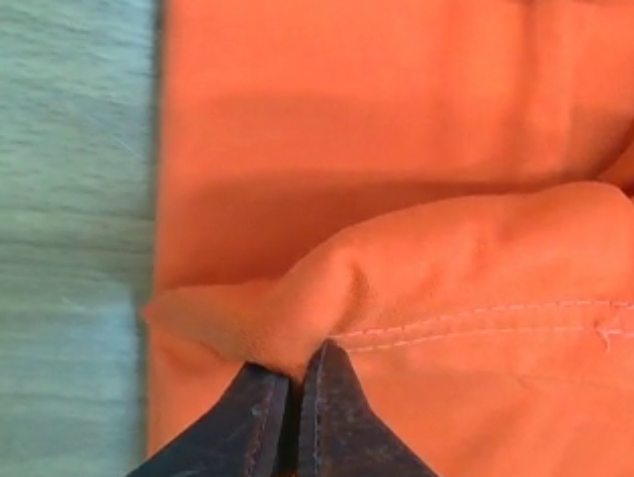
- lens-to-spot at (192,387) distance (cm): 18
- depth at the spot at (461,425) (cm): 19
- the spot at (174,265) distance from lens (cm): 18
